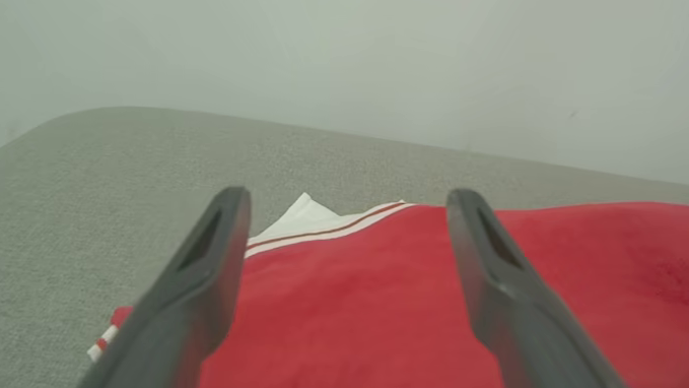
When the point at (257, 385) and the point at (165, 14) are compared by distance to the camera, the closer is the point at (257, 385).
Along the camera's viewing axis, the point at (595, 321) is 22.8cm out.
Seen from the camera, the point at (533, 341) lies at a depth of 7.3cm.
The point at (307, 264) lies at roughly 25.4cm from the camera.
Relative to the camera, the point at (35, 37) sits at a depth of 64.4cm.
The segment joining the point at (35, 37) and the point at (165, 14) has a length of 19.4cm.
